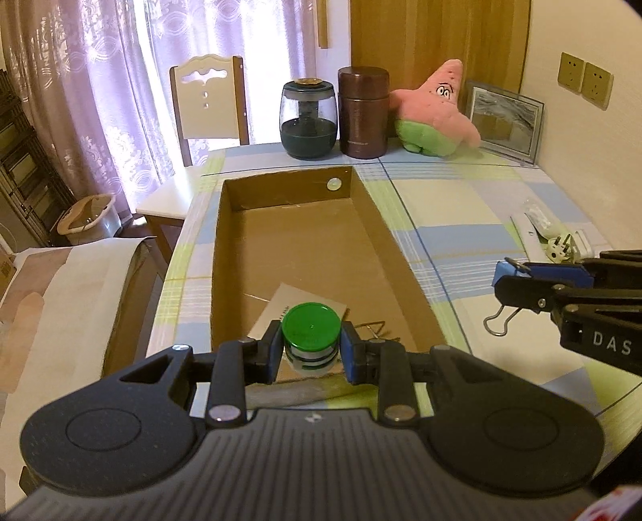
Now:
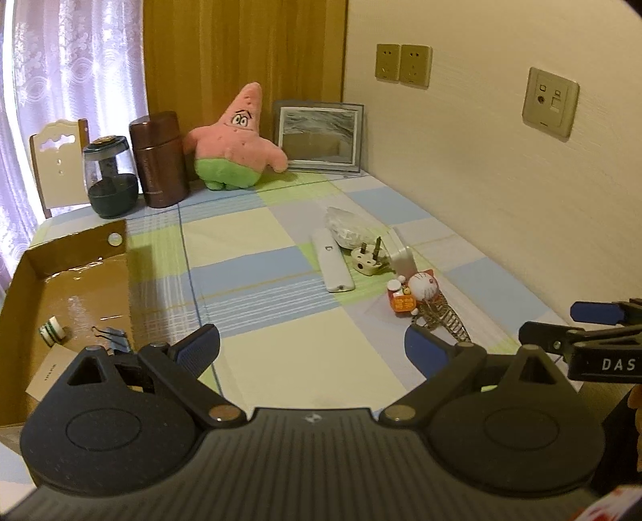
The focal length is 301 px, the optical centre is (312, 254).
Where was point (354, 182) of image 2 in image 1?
[530, 173]
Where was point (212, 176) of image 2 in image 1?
[414, 139]
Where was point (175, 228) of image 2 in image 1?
[386, 183]
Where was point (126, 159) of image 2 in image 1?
[330, 105]
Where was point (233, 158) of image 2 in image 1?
[440, 127]
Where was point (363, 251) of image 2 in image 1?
[556, 243]
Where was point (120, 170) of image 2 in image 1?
[323, 116]
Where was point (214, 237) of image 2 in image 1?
[428, 200]
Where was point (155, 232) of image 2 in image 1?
[366, 183]
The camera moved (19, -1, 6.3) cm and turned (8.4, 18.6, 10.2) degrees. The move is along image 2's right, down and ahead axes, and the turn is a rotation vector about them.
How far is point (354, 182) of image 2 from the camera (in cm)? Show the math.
Match in image 1: (530, 173)
Lens distortion: too large to triangulate
Depth ≈ 68.4 cm
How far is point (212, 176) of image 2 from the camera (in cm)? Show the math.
Match in image 1: (414, 139)
Lens distortion: too large to triangulate
Depth ≈ 59.8 cm
